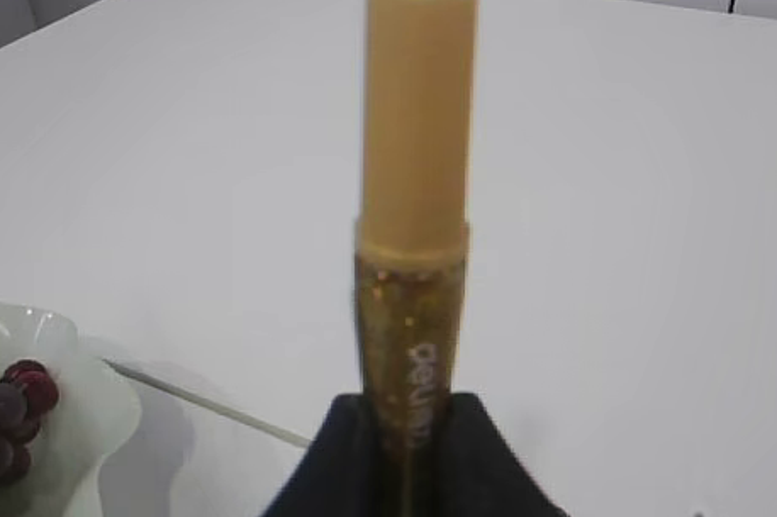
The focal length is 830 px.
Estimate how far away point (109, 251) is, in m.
0.501
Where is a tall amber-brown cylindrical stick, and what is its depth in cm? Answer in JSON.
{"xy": [423, 0], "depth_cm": 8.0}
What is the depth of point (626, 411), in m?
0.381
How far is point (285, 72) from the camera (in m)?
0.692
